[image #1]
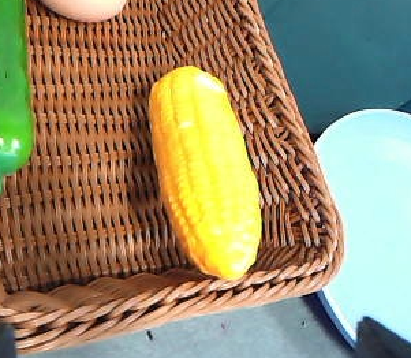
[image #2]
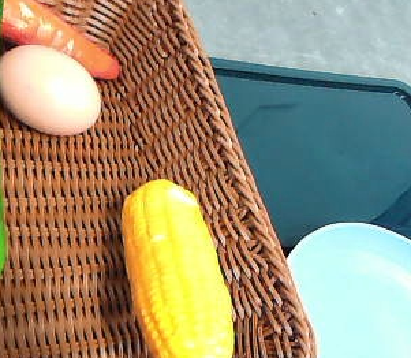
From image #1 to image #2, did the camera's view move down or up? Up
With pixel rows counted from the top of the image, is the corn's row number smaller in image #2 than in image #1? No
